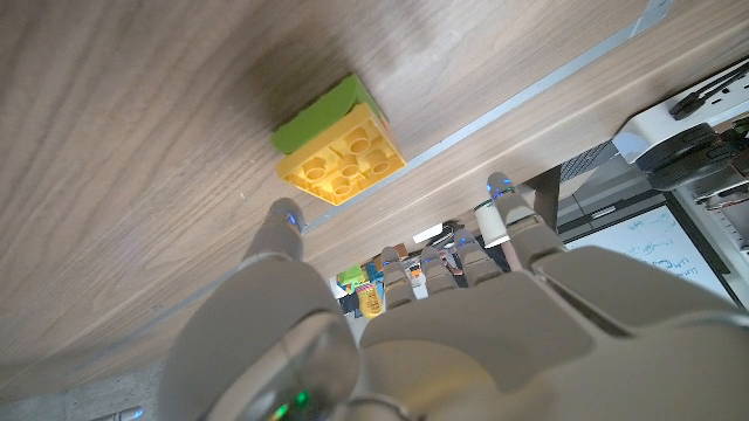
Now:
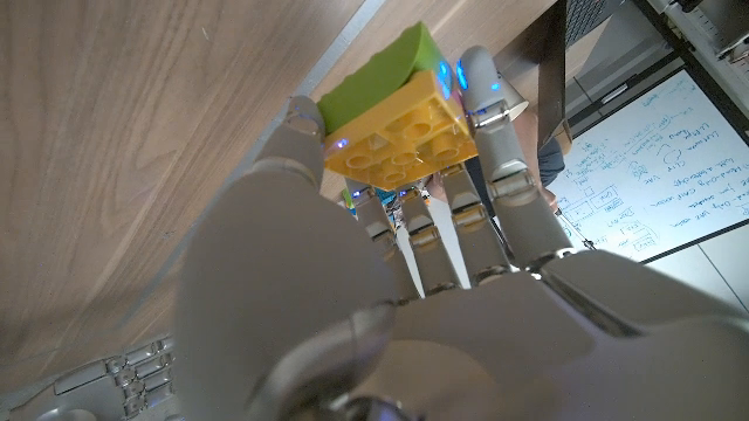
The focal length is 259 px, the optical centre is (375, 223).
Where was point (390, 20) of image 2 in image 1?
[406, 182]
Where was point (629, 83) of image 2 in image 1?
[617, 206]
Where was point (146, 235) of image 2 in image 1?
[133, 309]
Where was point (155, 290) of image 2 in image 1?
[122, 345]
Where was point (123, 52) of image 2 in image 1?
[166, 207]
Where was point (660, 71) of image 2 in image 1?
[645, 202]
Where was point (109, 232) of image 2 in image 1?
[97, 308]
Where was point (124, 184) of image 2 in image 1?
[128, 278]
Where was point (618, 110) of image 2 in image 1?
[607, 227]
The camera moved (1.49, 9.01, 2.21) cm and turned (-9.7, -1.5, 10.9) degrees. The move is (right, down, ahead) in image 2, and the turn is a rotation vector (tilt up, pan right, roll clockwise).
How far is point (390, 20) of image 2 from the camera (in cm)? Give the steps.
Match in image 1: (406, 182)
Lens distortion: small, but non-square pixels can throw off triangulation
Estimated depth: about 26.1 cm
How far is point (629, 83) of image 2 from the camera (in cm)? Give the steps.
Match in image 1: (617, 206)
Lens distortion: small, but non-square pixels can throw off triangulation
Estimated depth: about 151.4 cm
